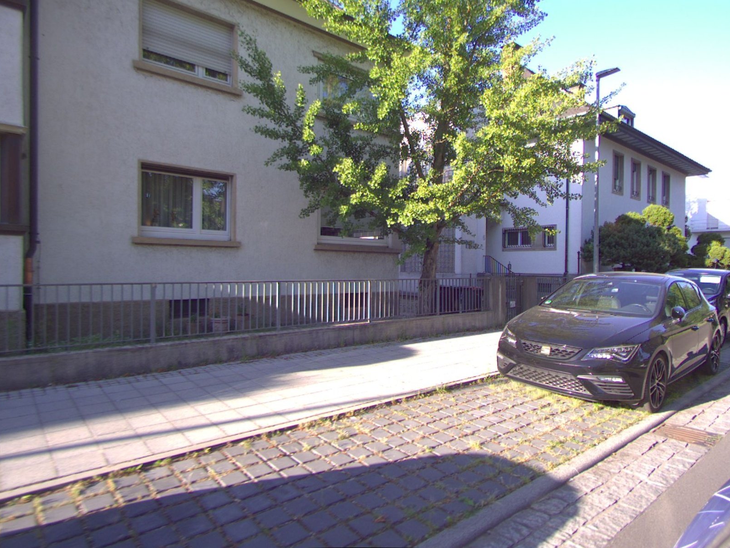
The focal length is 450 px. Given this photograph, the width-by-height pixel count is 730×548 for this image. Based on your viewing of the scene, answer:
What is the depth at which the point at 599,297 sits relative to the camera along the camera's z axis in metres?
6.04

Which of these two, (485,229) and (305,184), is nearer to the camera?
(305,184)

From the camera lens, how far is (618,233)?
1858 centimetres

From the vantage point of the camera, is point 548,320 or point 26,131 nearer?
point 548,320

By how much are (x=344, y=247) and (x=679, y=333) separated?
7463mm

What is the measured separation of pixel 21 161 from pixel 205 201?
324cm

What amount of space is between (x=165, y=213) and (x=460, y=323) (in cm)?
648

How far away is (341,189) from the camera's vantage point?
936 centimetres

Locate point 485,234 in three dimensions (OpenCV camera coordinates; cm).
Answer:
(586, -186, 2198)

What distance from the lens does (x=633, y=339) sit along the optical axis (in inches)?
188

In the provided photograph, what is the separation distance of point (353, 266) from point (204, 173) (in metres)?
4.21

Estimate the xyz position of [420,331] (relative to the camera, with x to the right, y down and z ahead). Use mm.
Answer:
(1097, 1094, 8921)

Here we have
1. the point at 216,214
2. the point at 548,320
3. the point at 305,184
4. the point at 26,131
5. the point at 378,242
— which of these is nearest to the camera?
the point at 548,320

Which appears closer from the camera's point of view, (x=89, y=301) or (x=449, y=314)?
(x=89, y=301)

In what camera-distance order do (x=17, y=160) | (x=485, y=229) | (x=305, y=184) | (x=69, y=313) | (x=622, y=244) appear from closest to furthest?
(x=17, y=160) < (x=69, y=313) < (x=305, y=184) < (x=622, y=244) < (x=485, y=229)

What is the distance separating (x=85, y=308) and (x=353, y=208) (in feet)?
16.3

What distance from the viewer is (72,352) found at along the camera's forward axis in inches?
206

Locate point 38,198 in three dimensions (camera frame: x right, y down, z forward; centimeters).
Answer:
(-532, -119, 737)

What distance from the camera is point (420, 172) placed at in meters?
9.95

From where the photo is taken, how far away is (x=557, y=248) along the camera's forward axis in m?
20.9

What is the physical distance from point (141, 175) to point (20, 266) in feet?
8.36

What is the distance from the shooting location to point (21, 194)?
722 cm

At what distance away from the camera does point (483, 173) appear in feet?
34.4
